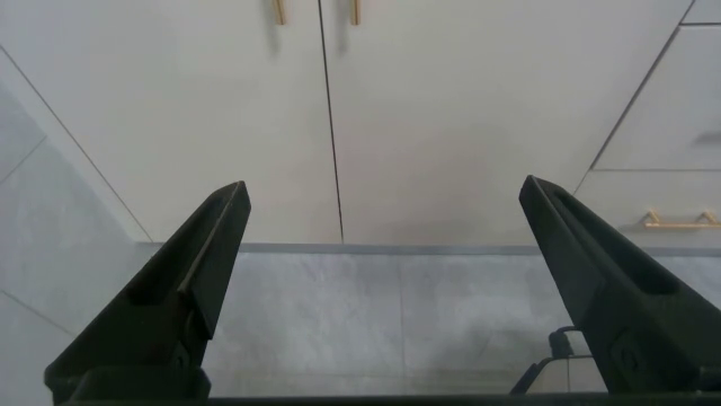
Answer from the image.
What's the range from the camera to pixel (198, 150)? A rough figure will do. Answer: 22 in
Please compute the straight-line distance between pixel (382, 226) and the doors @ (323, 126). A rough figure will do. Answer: 10 in
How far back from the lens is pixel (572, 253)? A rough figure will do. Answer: 4 in
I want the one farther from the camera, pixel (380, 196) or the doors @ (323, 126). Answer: pixel (380, 196)
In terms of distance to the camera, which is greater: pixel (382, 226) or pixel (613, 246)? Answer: pixel (382, 226)
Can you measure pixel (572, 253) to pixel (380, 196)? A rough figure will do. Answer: 21 in
